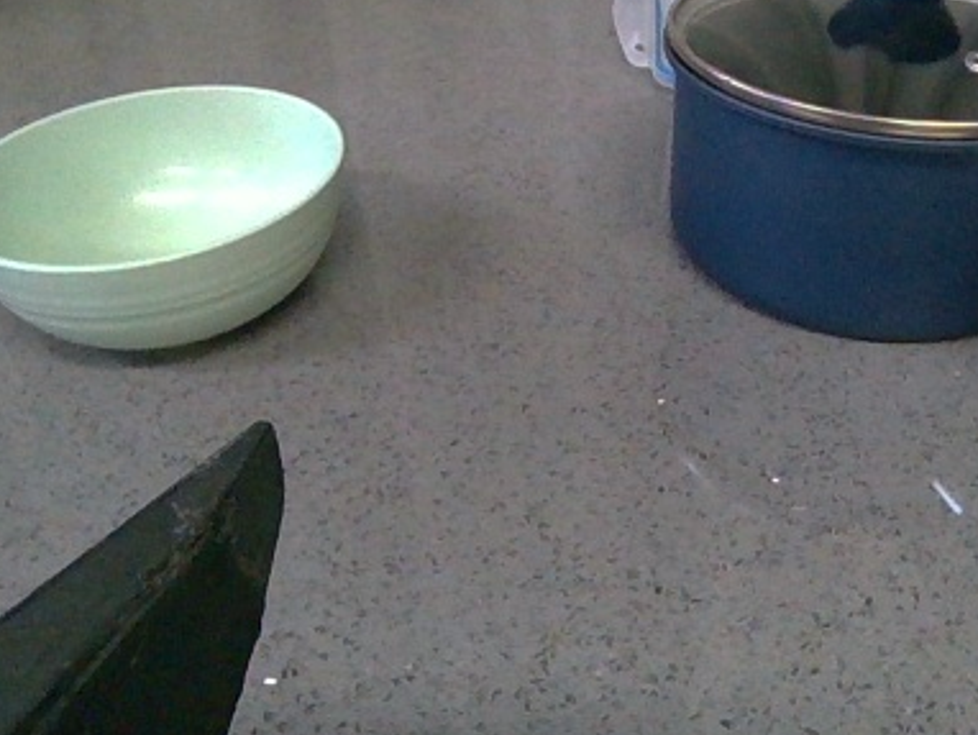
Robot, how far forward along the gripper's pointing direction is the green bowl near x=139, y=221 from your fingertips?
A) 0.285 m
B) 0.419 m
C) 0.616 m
A

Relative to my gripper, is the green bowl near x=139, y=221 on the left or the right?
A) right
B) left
B

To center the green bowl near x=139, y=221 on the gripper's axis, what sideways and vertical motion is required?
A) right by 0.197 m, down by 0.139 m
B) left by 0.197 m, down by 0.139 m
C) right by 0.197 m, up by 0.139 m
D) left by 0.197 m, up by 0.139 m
B

